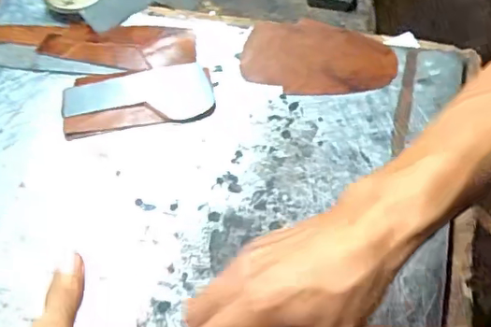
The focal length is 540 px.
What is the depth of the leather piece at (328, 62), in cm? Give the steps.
Endpoints: (240, 58), (397, 58)
Actual size ≈ 16.0 cm
Size in pixels = 397 − 240 = 157 px
Depth = focal length × actual size / size in pixels = 540 × 16.0 / 157 = 55.0 cm
